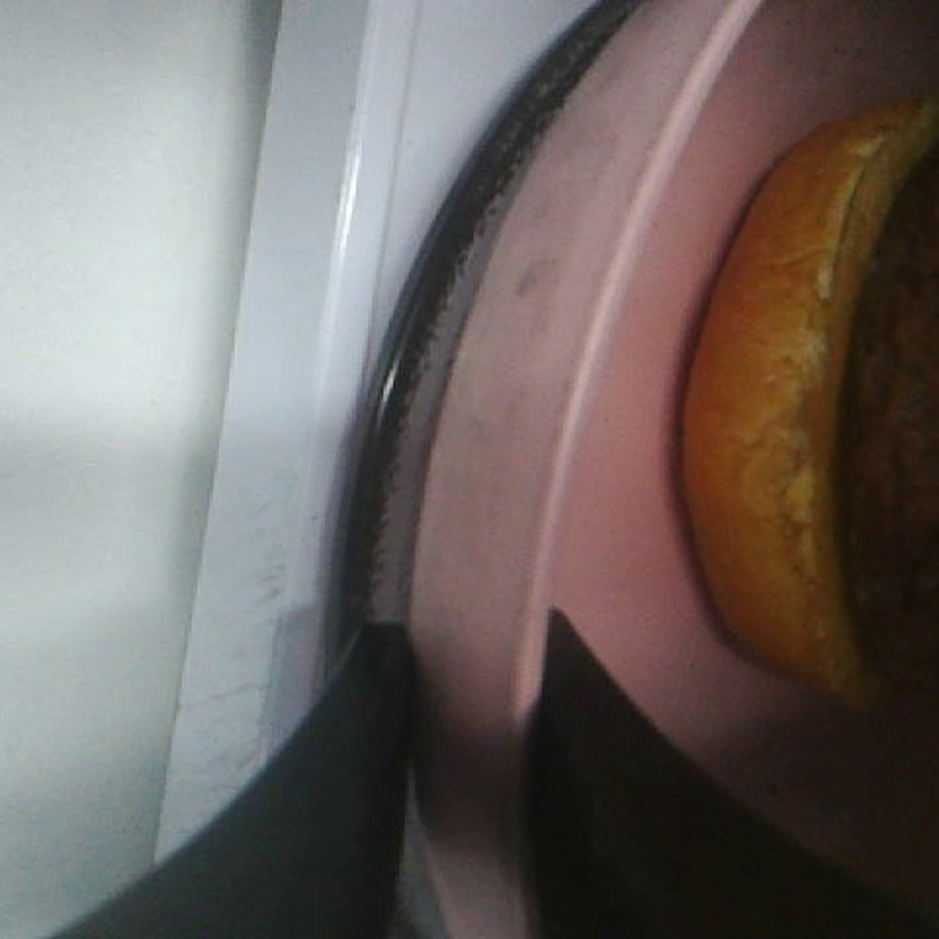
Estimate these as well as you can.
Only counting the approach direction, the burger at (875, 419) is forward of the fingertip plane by 35mm.
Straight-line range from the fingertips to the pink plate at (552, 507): 37mm.
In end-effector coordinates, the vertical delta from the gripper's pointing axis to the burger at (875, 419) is 22mm up.
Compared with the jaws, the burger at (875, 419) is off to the right.
